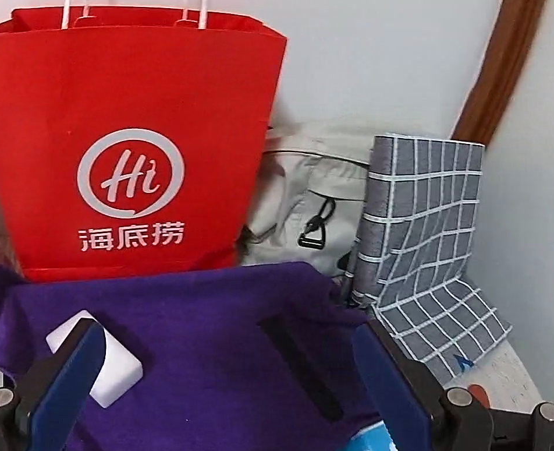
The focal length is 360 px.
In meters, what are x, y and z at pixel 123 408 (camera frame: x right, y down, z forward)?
(-0.130, 0.161, 0.262)

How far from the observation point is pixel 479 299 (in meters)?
0.490

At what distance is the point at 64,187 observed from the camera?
0.241m

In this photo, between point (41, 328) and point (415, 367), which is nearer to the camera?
point (415, 367)

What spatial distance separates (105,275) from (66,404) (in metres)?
0.277

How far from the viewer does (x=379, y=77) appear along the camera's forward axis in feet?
1.544

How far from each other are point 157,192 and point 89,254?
91 millimetres

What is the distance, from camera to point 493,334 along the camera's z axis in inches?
17.24

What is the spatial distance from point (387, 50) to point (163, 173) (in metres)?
0.362

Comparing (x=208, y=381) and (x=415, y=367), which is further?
(x=208, y=381)

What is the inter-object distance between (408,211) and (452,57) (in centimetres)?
33.9

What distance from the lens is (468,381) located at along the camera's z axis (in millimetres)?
396

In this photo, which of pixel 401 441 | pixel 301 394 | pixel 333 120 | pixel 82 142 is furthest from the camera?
pixel 333 120

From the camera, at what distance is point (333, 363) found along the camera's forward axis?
355 mm

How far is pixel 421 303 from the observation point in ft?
1.527

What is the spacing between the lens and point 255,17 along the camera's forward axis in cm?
33.7

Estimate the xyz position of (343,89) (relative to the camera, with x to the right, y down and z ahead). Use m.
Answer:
(0.093, -0.182, 0.456)

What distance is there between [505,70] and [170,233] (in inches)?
24.87

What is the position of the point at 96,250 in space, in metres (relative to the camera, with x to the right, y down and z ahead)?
(-0.163, 0.023, 0.295)

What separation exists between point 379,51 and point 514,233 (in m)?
0.425

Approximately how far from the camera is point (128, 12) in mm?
263

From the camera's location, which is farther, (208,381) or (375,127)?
(375,127)

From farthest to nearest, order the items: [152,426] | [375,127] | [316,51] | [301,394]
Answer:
[375,127] > [316,51] > [301,394] > [152,426]
